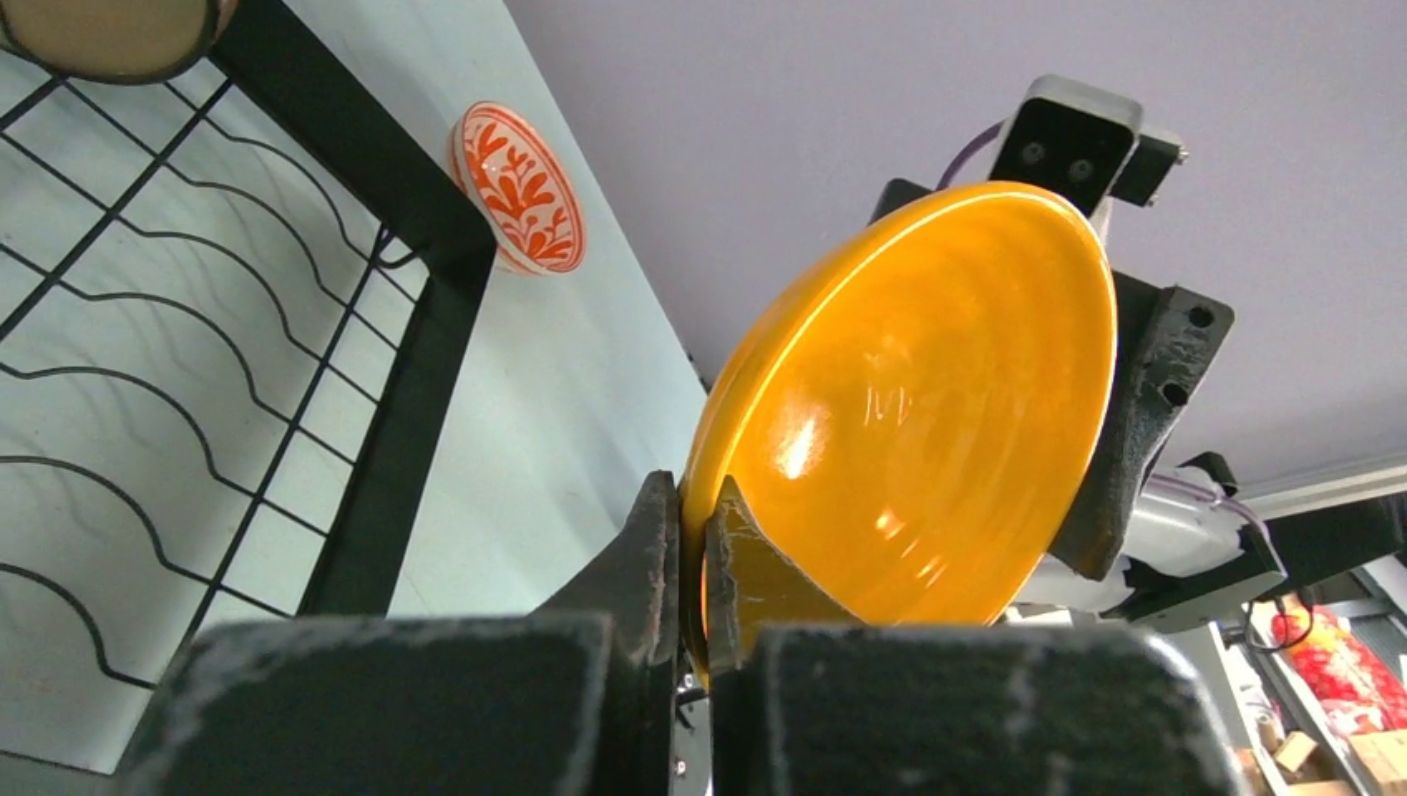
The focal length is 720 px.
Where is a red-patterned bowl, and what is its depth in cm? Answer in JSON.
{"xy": [505, 169], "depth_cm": 48.8}
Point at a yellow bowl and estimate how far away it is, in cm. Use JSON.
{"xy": [906, 405], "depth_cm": 18.3}
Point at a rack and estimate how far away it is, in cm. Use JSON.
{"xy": [236, 335], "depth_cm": 28.3}
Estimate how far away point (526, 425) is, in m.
0.468
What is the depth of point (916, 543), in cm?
19.1
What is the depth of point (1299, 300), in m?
0.665
